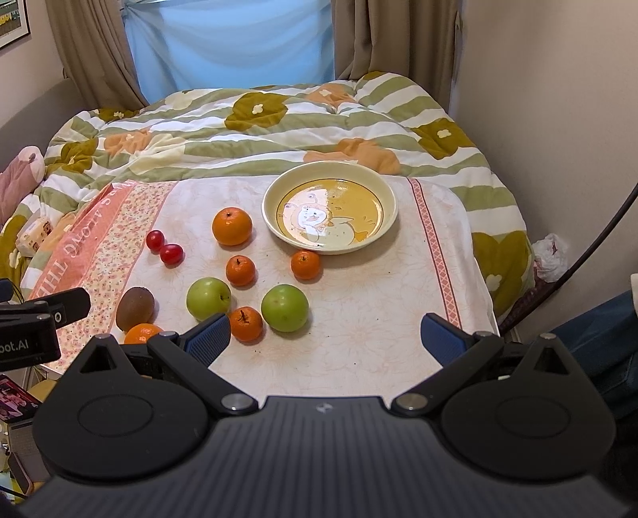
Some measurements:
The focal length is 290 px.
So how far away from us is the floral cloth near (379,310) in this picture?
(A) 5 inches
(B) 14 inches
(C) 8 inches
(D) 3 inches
B
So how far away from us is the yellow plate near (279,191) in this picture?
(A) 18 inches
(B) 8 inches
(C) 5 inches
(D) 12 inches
A
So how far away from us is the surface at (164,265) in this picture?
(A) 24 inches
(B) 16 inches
B
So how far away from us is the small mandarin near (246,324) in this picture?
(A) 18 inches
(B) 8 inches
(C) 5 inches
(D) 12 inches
D
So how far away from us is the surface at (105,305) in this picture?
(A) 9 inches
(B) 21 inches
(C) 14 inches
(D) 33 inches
C
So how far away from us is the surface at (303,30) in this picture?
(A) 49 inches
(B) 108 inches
A
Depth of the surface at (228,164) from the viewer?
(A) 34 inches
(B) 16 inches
A
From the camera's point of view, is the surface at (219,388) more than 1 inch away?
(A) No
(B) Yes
B
